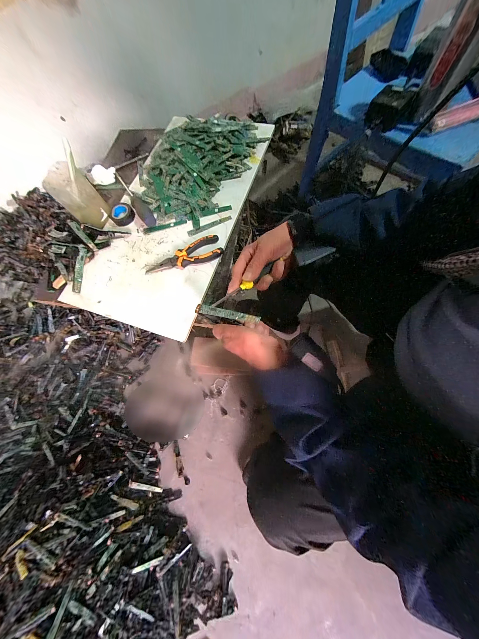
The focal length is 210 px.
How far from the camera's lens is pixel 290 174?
1.01m

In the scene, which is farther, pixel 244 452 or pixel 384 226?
pixel 244 452

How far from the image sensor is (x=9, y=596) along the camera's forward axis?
0.46m

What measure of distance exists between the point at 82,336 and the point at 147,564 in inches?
29.39

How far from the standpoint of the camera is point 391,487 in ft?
0.73

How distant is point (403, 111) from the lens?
1.472ft

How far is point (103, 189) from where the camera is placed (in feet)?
1.71

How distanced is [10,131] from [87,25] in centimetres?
49.1

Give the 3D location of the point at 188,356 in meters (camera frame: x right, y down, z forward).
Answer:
(-0.199, 0.145, 0.801)

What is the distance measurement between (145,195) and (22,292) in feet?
2.95

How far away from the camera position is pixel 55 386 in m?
0.76

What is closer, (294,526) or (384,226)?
(294,526)

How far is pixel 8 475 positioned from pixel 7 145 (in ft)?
4.11

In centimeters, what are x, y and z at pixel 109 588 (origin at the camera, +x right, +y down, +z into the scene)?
(-32.7, 67.8, 51.6)

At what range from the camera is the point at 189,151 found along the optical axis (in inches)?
17.77

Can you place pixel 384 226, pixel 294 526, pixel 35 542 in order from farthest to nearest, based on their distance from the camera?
pixel 35 542 > pixel 384 226 > pixel 294 526

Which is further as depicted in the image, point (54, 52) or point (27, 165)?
point (27, 165)

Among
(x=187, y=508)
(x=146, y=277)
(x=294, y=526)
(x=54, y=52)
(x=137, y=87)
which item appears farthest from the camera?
(x=137, y=87)

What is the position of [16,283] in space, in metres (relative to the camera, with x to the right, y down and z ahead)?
(-1.011, -0.163, 0.934)

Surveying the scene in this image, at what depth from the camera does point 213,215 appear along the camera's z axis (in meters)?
0.45

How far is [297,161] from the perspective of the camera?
3.244ft

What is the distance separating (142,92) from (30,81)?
0.40 metres

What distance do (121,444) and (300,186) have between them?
1.16 metres
